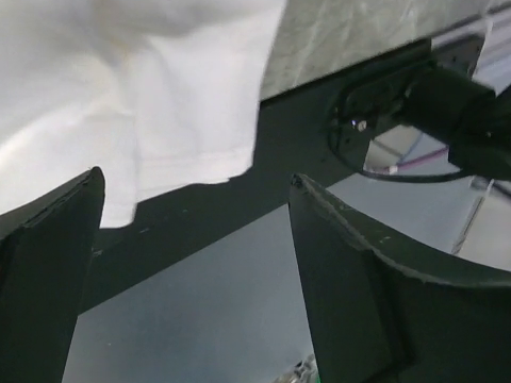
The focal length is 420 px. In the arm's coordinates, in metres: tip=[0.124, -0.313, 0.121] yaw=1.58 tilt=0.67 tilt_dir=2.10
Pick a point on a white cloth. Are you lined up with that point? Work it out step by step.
White cloth: pixel (71, 22)
Where the gripper would land if lowered straight down: (88, 72)
Error right in the image ≈ -0.005 m
Error up in the image ≈ 0.028 m
Image right, in the arm's axes = (cos(yaw), sin(yaw)) = (cos(1.58), sin(1.58)) = (-0.009, 1.000)
Image up, in the arm's axes = (-sin(yaw), cos(yaw)) = (-1.000, -0.009)
Move = error right × image right + error up × image up = -0.005 × (-0.009, 1.000) + 0.028 × (-1.000, -0.009) = (-0.028, -0.005) m
New position = tip + move = (0.124, -0.313) + (-0.028, -0.005) = (0.096, -0.318) m
Distance to move = √((-0.028)² + (-0.005)²) = 0.028 m
Lined up (within 0.02 m)? 0.028 ≥ 0.02, so no
